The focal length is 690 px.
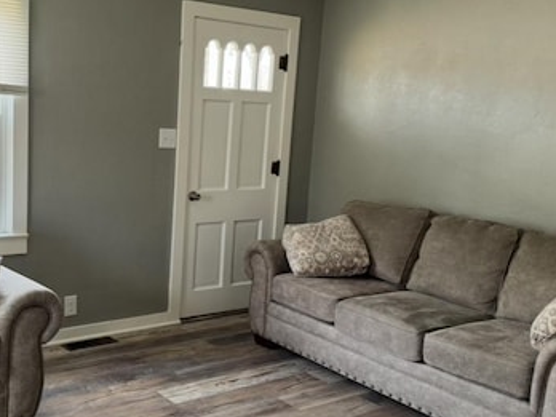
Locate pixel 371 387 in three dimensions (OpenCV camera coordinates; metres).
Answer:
(0.49, 0.96, 3.73)

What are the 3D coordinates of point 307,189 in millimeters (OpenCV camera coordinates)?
(219, -147, 5389)

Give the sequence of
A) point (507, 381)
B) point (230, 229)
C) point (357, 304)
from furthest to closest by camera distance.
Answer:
point (230, 229), point (357, 304), point (507, 381)

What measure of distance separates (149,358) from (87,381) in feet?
1.59

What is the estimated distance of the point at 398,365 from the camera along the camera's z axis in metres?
3.55

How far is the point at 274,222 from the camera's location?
203 inches

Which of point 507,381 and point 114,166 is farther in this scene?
point 114,166

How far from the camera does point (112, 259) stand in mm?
4269

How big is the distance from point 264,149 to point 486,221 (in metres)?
1.62

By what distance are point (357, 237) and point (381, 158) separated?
75cm

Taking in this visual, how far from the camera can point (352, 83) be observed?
5063mm

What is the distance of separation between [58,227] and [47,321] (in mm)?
1187

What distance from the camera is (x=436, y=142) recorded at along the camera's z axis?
4578 mm

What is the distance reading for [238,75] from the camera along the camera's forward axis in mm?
4795

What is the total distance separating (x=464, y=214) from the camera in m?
4.44

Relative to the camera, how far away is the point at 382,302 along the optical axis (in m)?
3.78

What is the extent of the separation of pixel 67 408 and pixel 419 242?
2.29m

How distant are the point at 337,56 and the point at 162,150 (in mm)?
1567

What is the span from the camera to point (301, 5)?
5038 mm

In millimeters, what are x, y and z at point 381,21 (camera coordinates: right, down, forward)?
(693, -1280, 4864)

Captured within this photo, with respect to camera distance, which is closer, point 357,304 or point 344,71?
point 357,304

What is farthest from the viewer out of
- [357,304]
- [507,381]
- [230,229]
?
[230,229]

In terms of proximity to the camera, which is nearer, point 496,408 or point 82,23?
point 496,408
